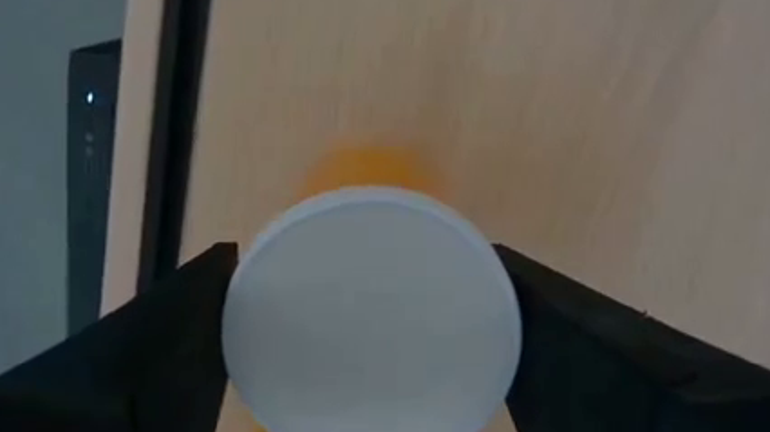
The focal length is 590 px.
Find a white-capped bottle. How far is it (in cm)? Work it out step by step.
Location: (375, 329)
Opposite edges: (223, 318), (519, 318)
Apparent size = 519 - 223 = 296 px
Actual size ≈ 4.2 cm
Depth = focal length · actual size / apparent size = 590 · 4.2 / 296 = 8.4 cm
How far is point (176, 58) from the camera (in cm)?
16.6
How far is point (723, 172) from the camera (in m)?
0.14
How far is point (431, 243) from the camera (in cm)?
8.1
